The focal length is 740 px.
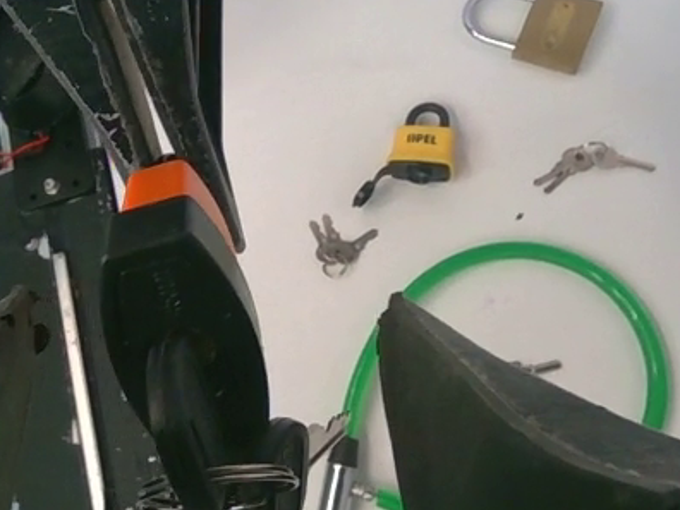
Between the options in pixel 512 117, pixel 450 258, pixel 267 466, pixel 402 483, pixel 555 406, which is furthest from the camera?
pixel 512 117

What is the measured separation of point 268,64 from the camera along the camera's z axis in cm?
64.1

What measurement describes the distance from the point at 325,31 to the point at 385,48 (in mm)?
56

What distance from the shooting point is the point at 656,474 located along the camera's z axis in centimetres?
7.1

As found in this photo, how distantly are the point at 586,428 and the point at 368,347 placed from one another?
1.489ft

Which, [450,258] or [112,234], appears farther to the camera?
[450,258]

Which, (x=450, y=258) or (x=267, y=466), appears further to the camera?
(x=450, y=258)

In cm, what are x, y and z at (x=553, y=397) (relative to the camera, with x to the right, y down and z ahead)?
(2.6, 1.8, 10.0)

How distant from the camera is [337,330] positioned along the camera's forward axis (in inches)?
22.09

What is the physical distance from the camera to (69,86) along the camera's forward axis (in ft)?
0.481

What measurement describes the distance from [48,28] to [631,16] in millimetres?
586

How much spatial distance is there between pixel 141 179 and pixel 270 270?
0.442m

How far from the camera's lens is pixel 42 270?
58.9 centimetres

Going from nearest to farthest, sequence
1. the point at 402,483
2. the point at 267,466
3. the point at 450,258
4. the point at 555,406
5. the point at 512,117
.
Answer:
the point at 555,406 < the point at 267,466 < the point at 402,483 < the point at 450,258 < the point at 512,117

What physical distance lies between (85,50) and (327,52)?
1.691 feet

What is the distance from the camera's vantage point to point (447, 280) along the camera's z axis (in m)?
0.568

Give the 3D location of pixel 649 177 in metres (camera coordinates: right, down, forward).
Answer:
(0.223, -0.058, 0.583)

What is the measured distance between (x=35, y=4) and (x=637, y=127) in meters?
0.542

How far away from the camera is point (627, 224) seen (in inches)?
22.56

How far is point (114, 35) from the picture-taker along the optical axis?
144 millimetres

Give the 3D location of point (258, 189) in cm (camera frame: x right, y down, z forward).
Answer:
(-6.8, -5.3, 60.3)

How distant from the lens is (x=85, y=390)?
21.85 inches

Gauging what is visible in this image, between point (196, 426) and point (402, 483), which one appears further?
point (402, 483)
